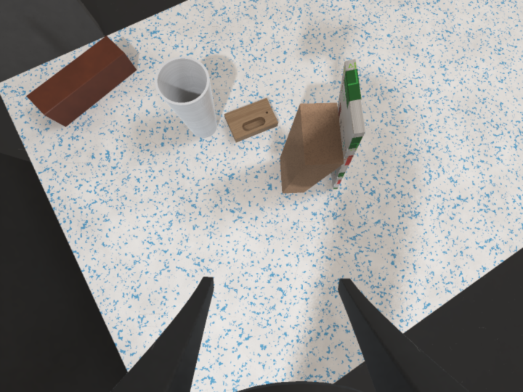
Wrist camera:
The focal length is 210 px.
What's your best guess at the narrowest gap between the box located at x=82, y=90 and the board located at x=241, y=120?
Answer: about 0.182 m
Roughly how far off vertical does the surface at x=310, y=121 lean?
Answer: about 90°
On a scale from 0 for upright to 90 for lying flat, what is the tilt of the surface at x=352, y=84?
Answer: about 73°
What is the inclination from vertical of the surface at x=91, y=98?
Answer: about 0°
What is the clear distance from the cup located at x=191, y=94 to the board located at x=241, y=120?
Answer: about 0.015 m
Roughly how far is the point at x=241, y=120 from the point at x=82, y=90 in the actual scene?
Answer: about 0.254 m
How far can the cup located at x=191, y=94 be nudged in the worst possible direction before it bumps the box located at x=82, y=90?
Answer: about 0.133 m
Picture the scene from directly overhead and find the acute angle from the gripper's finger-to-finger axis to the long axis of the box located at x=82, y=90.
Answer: about 46°
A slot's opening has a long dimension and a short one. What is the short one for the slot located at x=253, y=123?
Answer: about 0.016 m
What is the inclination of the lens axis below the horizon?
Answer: about 81°
